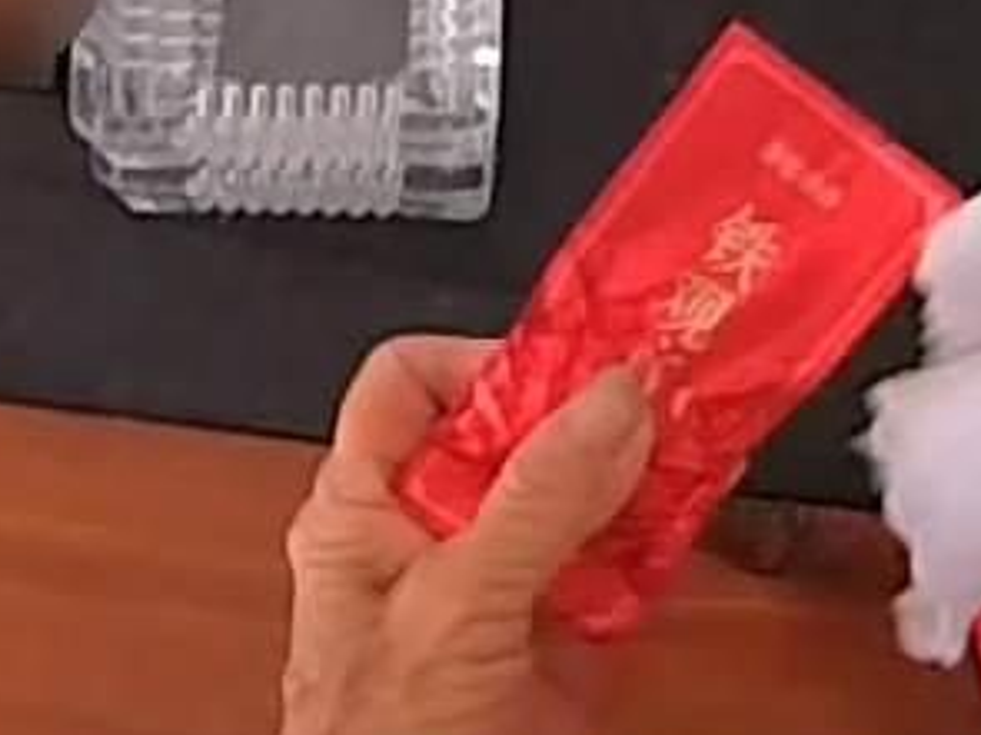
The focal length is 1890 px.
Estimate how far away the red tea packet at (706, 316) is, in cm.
37.2
